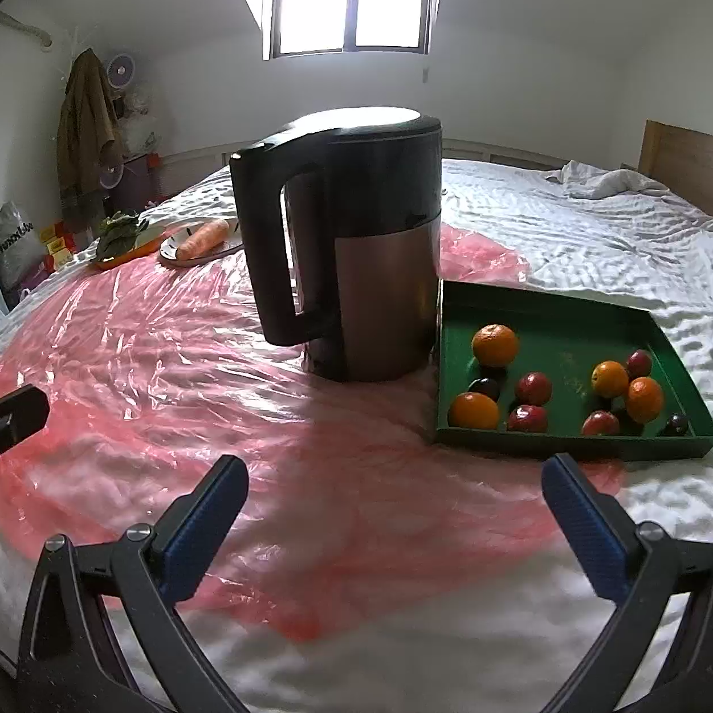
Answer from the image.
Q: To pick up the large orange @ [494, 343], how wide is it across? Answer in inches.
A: 1.8 inches
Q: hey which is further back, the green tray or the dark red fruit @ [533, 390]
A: the green tray
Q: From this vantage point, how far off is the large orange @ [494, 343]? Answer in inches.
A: 12.5 inches
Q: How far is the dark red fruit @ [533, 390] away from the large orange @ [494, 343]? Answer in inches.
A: 2.3 inches
